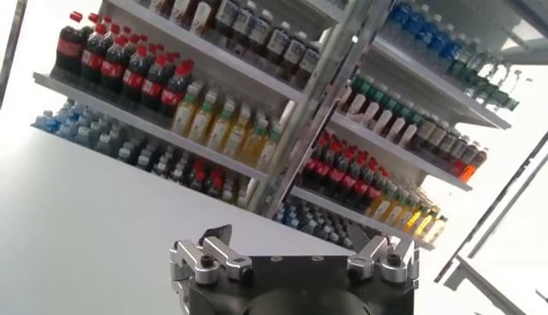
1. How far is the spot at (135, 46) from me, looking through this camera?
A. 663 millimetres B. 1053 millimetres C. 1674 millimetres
B
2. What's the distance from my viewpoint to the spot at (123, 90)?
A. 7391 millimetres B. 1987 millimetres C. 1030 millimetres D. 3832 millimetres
C
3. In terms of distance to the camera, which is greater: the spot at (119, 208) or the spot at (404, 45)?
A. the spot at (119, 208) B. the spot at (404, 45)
B
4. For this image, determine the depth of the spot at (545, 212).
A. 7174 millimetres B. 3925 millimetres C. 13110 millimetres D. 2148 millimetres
D
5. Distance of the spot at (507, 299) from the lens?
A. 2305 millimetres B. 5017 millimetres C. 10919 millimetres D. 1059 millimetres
D
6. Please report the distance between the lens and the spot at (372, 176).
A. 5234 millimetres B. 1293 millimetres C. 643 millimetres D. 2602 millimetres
B
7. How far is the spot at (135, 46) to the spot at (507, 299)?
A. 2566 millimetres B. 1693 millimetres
B
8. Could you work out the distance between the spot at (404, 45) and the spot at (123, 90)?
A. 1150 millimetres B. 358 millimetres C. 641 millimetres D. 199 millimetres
A
